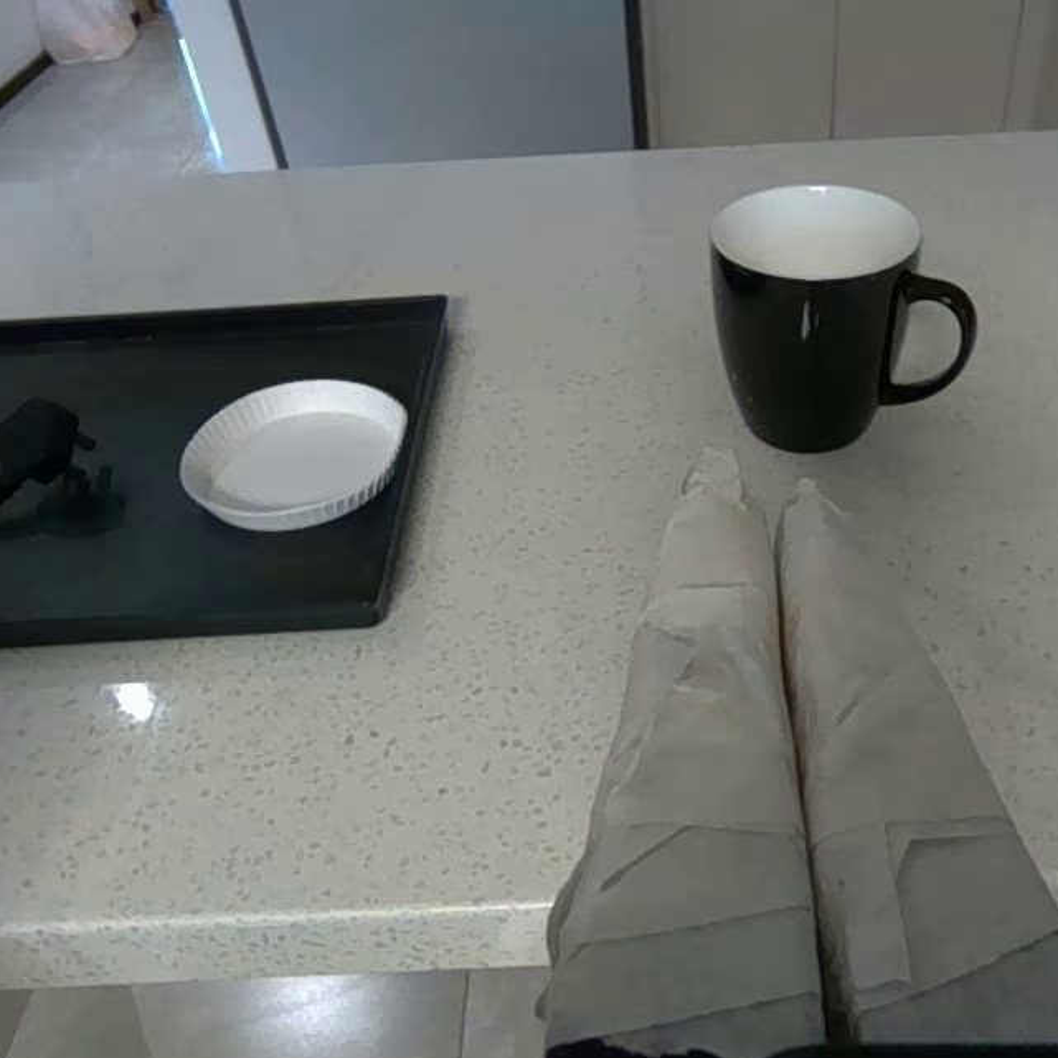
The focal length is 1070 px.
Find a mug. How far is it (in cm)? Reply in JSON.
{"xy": [819, 322], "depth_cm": 42.8}
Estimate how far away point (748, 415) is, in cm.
48.6
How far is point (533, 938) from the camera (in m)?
0.343
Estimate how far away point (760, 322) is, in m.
0.436
